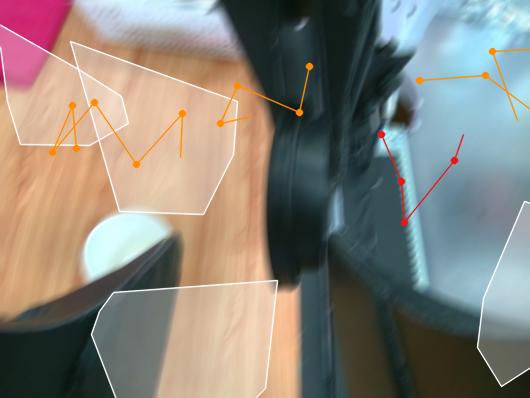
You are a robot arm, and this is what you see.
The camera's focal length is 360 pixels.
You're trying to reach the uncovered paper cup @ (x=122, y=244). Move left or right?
left
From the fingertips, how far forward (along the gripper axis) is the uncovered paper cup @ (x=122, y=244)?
approx. 0.14 metres
